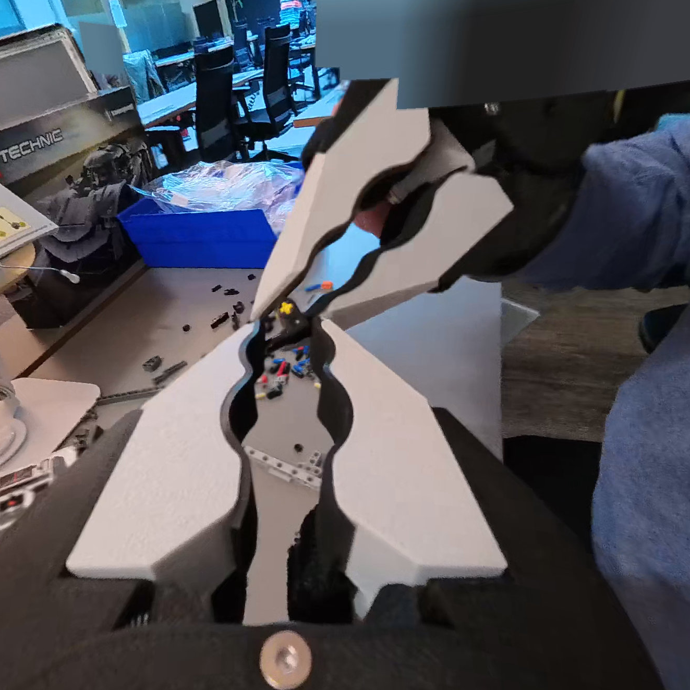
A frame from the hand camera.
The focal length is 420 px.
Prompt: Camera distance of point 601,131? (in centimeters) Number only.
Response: 17.5

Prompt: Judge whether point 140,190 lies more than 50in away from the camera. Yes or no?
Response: no

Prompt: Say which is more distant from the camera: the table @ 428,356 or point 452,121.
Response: table @ 428,356

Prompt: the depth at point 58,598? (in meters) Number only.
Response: 0.052

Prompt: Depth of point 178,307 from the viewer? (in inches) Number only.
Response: 24.2

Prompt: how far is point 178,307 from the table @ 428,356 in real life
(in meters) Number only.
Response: 0.380

